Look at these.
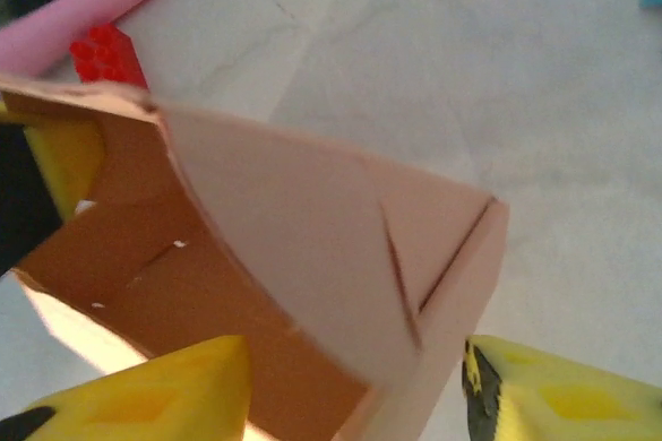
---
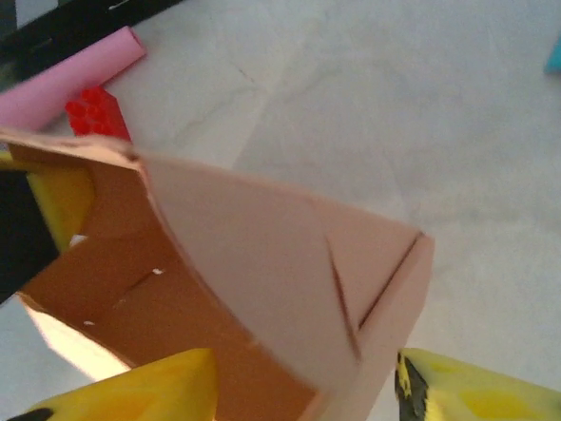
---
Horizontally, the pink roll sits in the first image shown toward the left.
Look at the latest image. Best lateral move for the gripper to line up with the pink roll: left.
